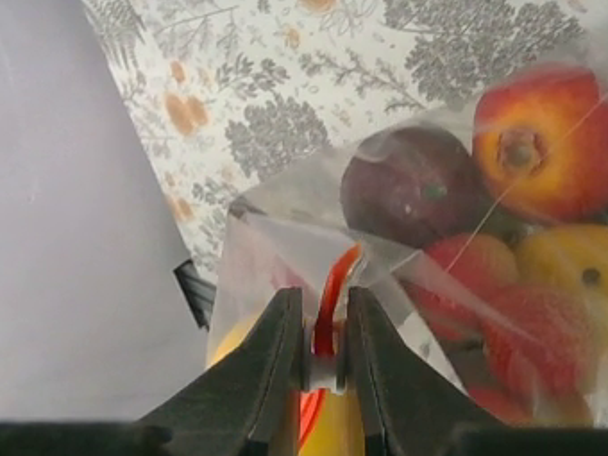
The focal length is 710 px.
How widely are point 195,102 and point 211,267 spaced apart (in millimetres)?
239

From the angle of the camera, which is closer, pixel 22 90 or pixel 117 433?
pixel 117 433

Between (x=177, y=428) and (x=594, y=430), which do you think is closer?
(x=594, y=430)

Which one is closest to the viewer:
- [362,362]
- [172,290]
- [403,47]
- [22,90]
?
[362,362]

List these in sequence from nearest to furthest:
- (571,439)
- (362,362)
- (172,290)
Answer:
(571,439) < (362,362) < (172,290)

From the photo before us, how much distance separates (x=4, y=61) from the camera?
2.400 feet

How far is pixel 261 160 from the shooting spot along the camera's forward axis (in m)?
0.61

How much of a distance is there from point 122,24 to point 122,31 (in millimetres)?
10

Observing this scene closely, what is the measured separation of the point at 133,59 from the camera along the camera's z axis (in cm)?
70.0

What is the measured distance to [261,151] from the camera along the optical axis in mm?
601

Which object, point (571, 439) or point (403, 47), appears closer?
point (571, 439)

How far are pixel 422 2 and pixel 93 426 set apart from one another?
0.38 meters

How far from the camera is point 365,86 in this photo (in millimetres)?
456

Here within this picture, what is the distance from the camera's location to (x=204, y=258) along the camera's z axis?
83.1 centimetres

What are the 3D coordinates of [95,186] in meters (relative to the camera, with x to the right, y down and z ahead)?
(-0.238, -0.048, 0.816)

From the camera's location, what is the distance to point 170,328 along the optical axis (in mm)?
917

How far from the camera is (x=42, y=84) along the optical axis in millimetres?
758

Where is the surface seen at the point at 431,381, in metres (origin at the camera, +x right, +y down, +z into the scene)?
(0.017, 0.020, 0.091)

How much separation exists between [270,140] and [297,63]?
9.6cm

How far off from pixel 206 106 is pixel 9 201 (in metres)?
0.27

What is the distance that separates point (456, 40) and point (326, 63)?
0.12 metres

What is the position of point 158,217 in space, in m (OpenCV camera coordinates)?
(-0.178, -0.014, 0.873)

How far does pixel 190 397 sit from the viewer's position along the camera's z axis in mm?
87
